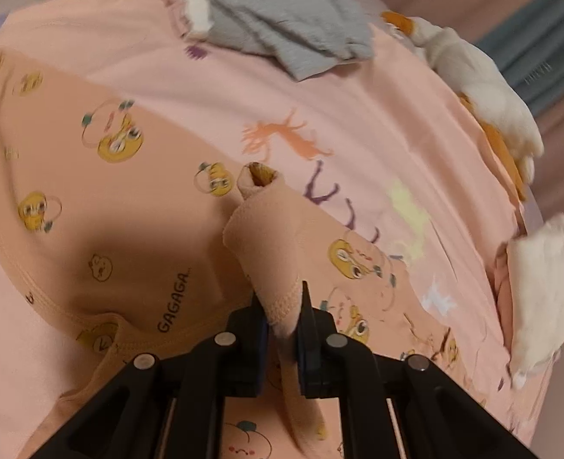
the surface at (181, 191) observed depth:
13.9 cm
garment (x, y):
(260, 251)
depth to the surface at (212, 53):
20.1 cm
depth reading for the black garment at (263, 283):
not in view
